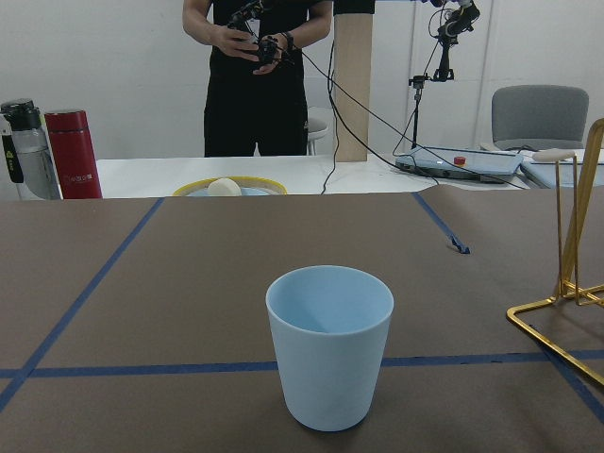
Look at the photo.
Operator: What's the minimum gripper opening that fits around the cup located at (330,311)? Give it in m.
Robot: Maybe 0.064 m.
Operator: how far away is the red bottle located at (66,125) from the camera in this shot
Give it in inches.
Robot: Somewhere near 28.5 in.
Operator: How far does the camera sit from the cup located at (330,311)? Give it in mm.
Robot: Looks like 309 mm.
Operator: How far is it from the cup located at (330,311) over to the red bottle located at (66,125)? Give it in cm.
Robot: Estimated: 62.6 cm.
